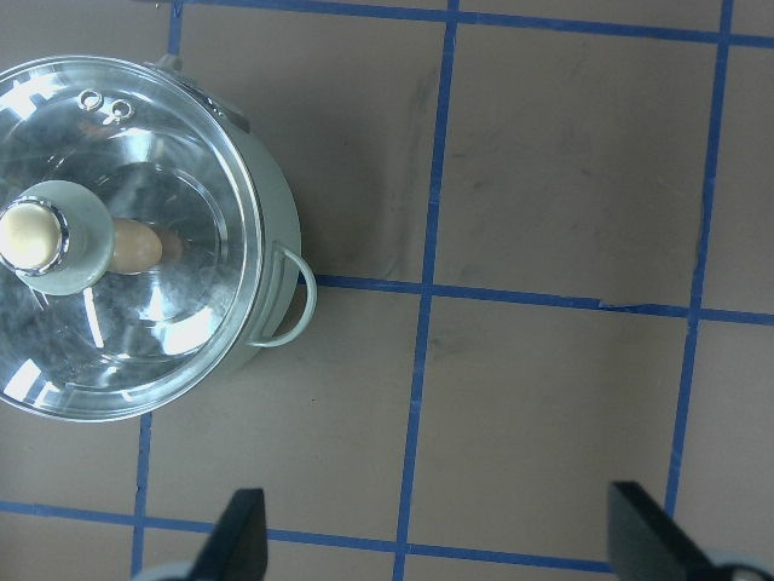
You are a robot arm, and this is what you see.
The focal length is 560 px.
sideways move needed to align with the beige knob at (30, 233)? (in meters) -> 0.209 m left
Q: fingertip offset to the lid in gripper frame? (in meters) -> 0.206 m left, 0.082 m up, 0.265 m forward
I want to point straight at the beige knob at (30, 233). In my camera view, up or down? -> up
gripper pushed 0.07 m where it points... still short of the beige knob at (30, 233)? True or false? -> true
